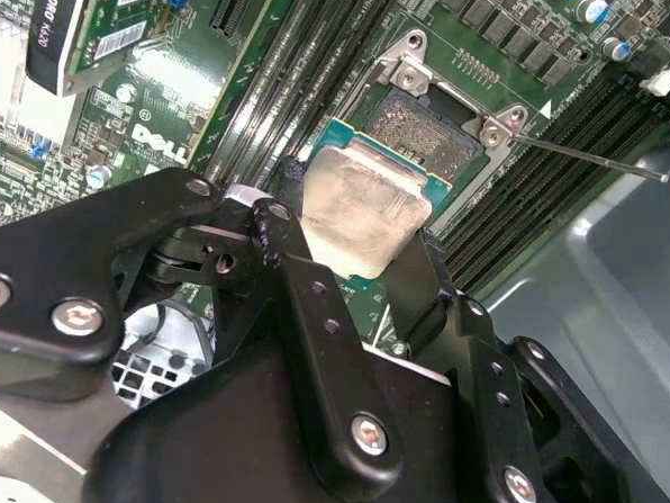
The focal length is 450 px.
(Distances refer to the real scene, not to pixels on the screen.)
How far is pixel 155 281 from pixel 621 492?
3.94 inches

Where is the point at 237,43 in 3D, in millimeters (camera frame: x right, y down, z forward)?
(-39, -84, 177)

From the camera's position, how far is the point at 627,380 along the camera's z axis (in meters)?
0.170

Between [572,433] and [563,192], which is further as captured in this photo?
[563,192]

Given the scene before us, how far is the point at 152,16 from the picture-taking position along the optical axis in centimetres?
15.0

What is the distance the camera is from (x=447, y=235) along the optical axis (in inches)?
9.07

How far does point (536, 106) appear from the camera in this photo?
0.630ft

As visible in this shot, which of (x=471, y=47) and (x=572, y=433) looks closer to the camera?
(x=572, y=433)

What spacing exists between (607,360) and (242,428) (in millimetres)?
172

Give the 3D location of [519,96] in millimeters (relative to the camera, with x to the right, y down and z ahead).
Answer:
(79, -66, 189)

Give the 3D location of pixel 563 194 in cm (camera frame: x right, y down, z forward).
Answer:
(10.9, -2.7, 21.5)

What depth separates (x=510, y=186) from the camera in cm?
20.9

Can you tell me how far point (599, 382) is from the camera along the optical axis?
0.587 feet

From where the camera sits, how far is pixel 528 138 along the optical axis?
0.617 feet

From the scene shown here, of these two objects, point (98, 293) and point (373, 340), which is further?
point (373, 340)

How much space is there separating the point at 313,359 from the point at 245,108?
0.148 m

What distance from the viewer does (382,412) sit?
0.067m

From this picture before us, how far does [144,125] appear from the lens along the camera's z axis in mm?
197

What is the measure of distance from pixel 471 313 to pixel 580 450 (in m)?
0.039

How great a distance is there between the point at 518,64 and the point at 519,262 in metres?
0.103

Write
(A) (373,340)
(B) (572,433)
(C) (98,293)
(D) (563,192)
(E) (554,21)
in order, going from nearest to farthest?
(C) (98,293), (B) (572,433), (E) (554,21), (D) (563,192), (A) (373,340)

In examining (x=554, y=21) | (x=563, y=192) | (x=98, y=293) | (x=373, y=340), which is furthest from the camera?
(x=373, y=340)

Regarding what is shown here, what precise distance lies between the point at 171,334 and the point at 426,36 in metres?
0.235
